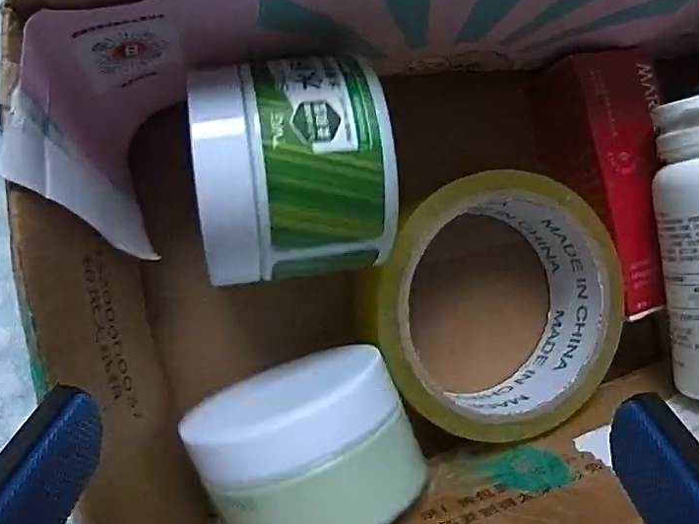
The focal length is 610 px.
What is the depth of the tape roll relative to the green-labelled jar at (290, 171), as seen from the camera: farther or closer?
A. farther
B. closer
Answer: A.
For the pale green jar at (305, 457) to reach the tape roll, which depth direction relative to the camera is needed: farther or closer?
A. farther
B. closer
Answer: A.
quick one: does the pale green jar at (305, 457) move right or left to get to the tape roll?
A. right
B. left
Answer: A.
Imagine someone sliding the pale green jar at (305, 457) over to the red carton at (605, 171). Right or left, in the image?
A. right
B. left
Answer: A.
Across the image, toward the red carton at (605, 171), which way does the green-labelled jar at (290, 171) need to go? Left or right?
A. right
B. left
Answer: A.
With the green-labelled jar at (290, 171) as the reference, is the pale green jar at (305, 457) down or up on screen?
A. up
B. down
Answer: B.
Is the green-labelled jar at (290, 171) less than 42 mm in width?
A. Yes
B. No
Answer: B.
